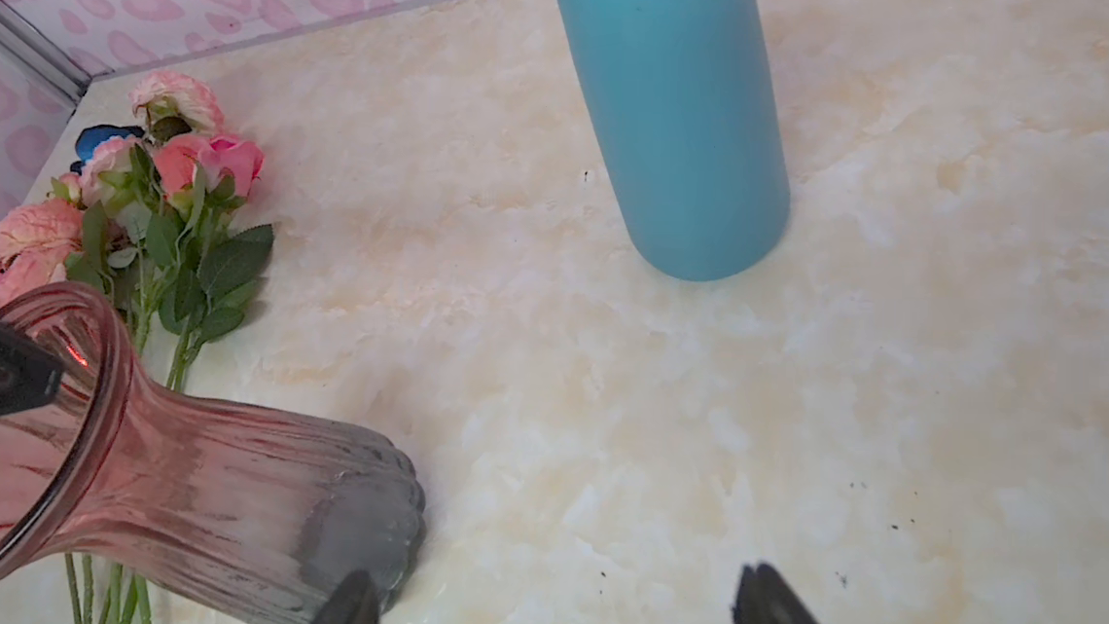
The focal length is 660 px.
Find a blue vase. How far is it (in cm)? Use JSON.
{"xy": [660, 12], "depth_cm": 23.9}
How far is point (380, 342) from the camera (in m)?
0.450
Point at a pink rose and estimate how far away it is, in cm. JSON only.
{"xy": [30, 246], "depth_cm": 50.3}
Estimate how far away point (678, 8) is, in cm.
24.0
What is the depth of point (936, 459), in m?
0.307
